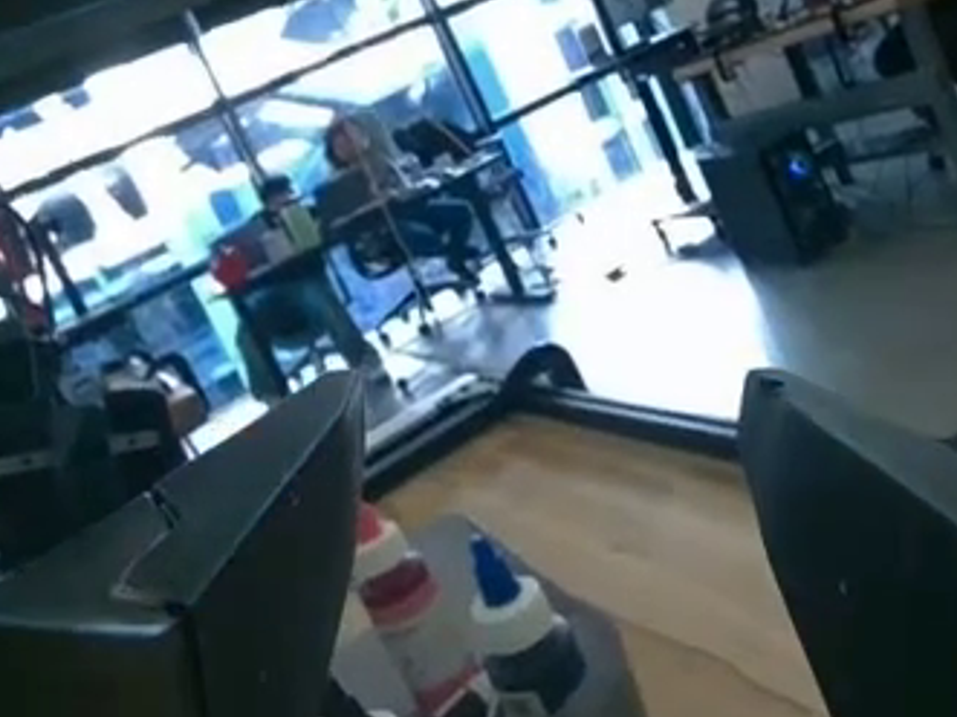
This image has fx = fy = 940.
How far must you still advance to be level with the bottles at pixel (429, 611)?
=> About 26.0 cm
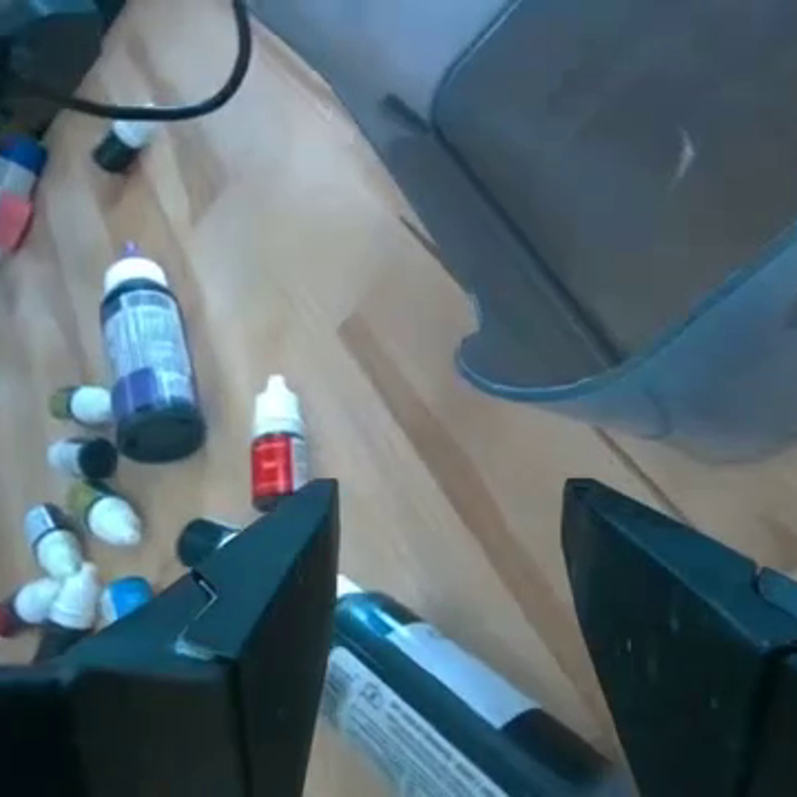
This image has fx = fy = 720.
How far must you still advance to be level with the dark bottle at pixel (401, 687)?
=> About 3.0 cm
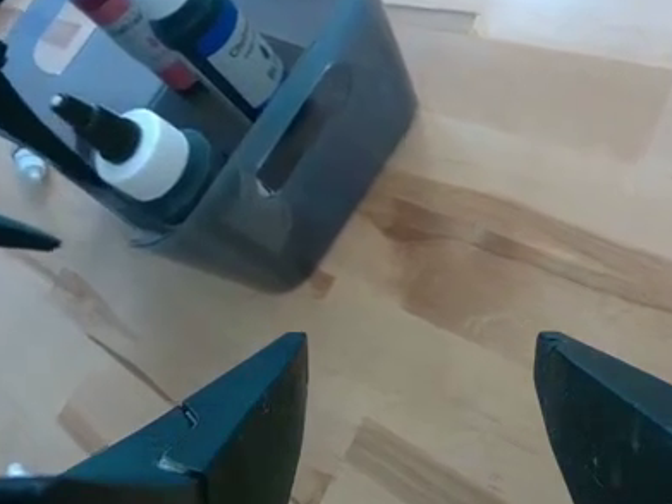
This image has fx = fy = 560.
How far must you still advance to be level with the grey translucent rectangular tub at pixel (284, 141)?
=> About 9.6 cm
